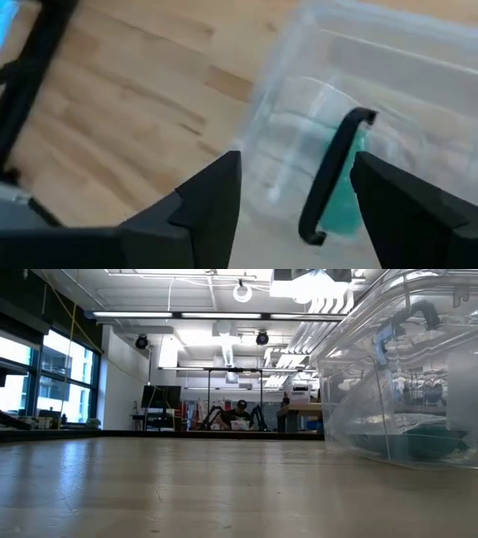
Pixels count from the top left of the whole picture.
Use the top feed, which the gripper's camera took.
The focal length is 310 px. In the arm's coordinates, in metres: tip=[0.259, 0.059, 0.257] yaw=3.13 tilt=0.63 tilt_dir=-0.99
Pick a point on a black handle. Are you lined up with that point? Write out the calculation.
Black handle: at (331, 176)
Spot straight below the gripper: (342, 160)
Offset right in the image ≈ -0.007 m
Offset up in the image ≈ -0.009 m
Image right, in the arm's axes = (cos(yaw), sin(yaw)) = (cos(3.13), sin(3.13)) = (-1.000, 0.012)
Image up, in the arm's axes = (-sin(yaw), cos(yaw)) = (-0.012, -1.000)
Move = offset right × image right + offset up × image up = -0.007 × (-1.000, 0.012) + (-0.009) × (-0.012, -1.000) = (0.007, 0.009) m
New position = tip + move = (0.259, 0.059) + (0.007, 0.009) = (0.266, 0.068) m
Length of the move = √(0.007² + 0.009²) = 0.011 m
Lined up (within 0.02 m)? 0.011 < 0.02, so yes
